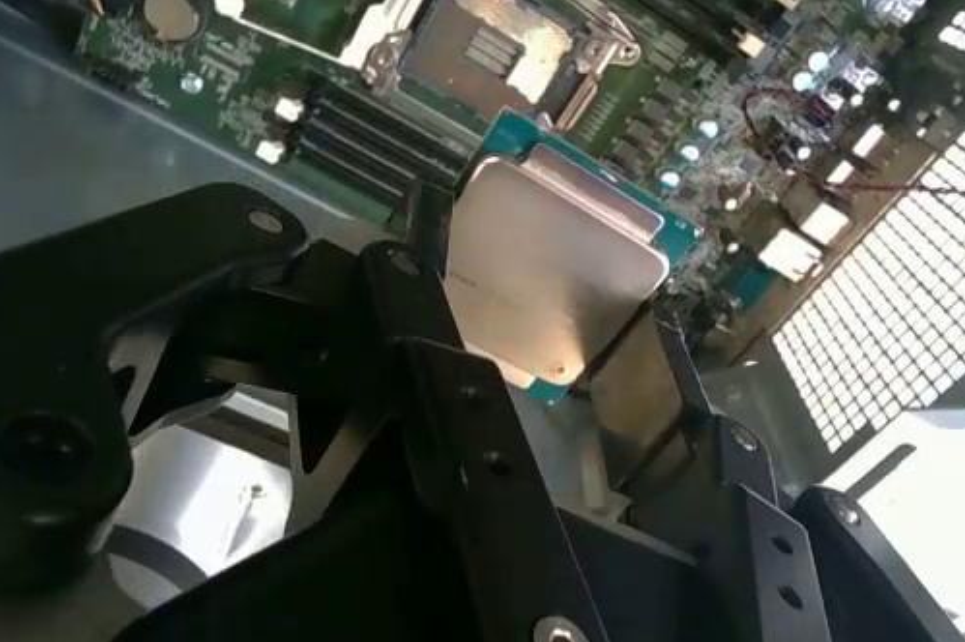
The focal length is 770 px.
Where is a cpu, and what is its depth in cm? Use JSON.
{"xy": [552, 279], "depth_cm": 14.6}
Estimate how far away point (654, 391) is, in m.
0.14
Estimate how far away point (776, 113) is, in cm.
32.0
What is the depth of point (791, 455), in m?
0.28
